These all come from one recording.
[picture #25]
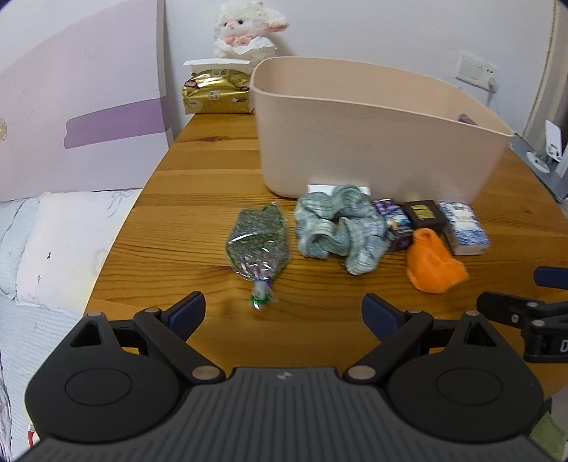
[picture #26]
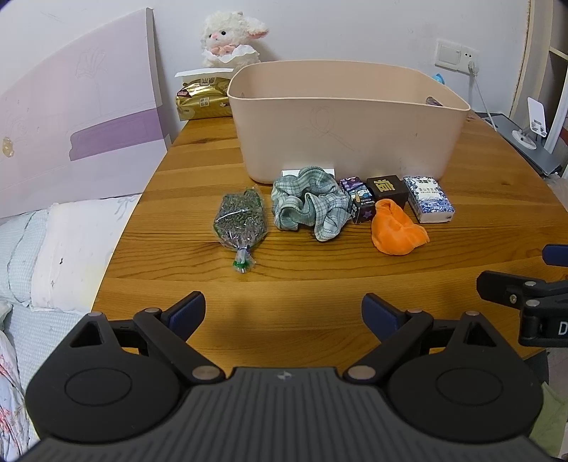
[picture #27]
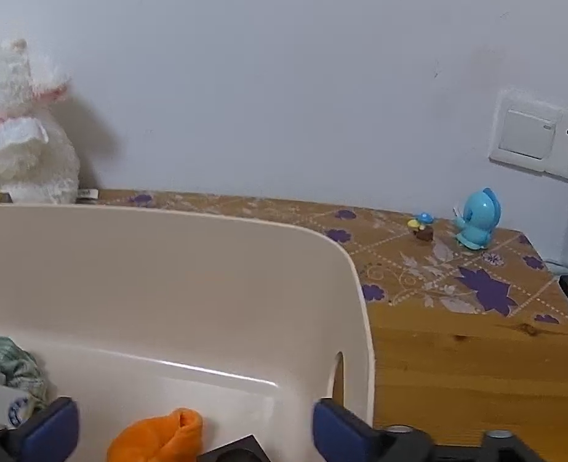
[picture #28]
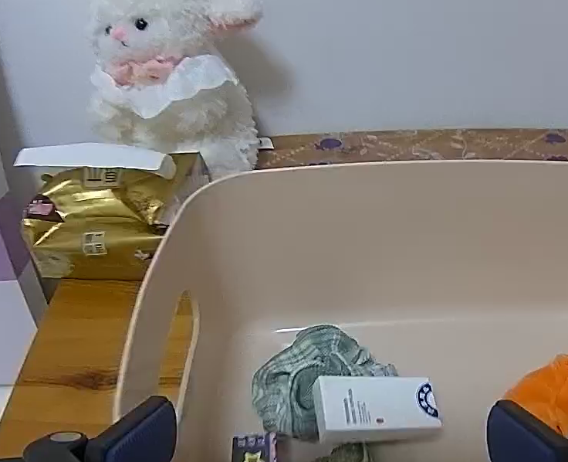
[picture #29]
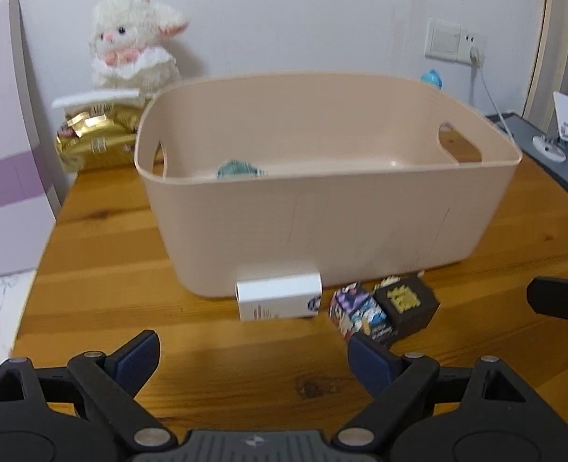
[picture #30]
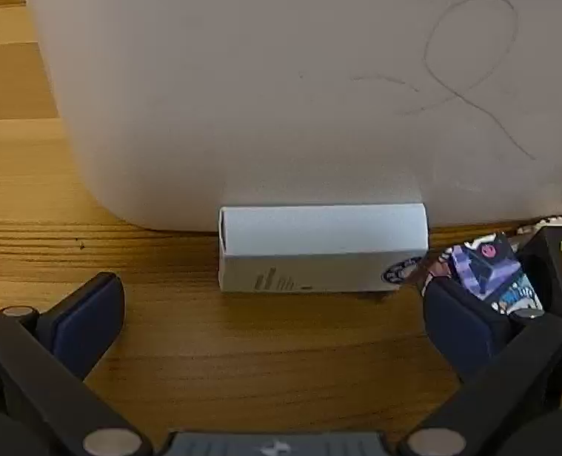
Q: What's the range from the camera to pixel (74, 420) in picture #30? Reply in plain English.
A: The picture puts pixel (74, 420) in picture #30 at a depth of 0.067 m.
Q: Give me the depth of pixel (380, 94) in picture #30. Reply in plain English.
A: Relative to the camera, pixel (380, 94) in picture #30 sits at a depth of 0.113 m.
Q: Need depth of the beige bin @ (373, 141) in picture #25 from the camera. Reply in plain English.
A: The estimated depth of the beige bin @ (373, 141) in picture #25 from the camera is 0.207 m.
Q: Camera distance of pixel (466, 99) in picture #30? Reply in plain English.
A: Measured from the camera, pixel (466, 99) in picture #30 is 0.117 m away.
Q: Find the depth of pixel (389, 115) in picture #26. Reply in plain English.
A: In camera coordinates, pixel (389, 115) in picture #26 has a depth of 0.231 m.
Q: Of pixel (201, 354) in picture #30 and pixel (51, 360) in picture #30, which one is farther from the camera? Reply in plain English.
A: Out of pixel (51, 360) in picture #30 and pixel (201, 354) in picture #30, the one further from the camera is pixel (201, 354) in picture #30.
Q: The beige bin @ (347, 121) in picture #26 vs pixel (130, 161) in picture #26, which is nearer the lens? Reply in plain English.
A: Comparing how far the beige bin @ (347, 121) in picture #26 and pixel (130, 161) in picture #26 are from the camera, the nearer is the beige bin @ (347, 121) in picture #26.
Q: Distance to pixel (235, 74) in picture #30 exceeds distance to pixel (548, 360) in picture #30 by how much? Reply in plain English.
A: The range offset of pixel (235, 74) in picture #30 beyond pixel (548, 360) in picture #30 is 0.024 m.
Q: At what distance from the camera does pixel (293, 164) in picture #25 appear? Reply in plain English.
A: Pixel (293, 164) in picture #25 sits 0.235 m from the camera.
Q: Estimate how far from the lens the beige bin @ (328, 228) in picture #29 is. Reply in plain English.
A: The distance from the camera to the beige bin @ (328, 228) in picture #29 is 0.209 m.
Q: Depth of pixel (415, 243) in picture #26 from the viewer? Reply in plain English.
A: The distance between the lens and pixel (415, 243) in picture #26 is 0.230 m.
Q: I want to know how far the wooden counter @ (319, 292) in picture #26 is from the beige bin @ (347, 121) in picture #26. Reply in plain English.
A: The estimated distance from the beige bin @ (347, 121) in picture #26 to the wooden counter @ (319, 292) in picture #26 is 0.164 m.
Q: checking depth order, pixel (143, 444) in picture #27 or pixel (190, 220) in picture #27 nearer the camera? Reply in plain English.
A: Of pixel (143, 444) in picture #27 and pixel (190, 220) in picture #27, nearest the camera position is pixel (143, 444) in picture #27.
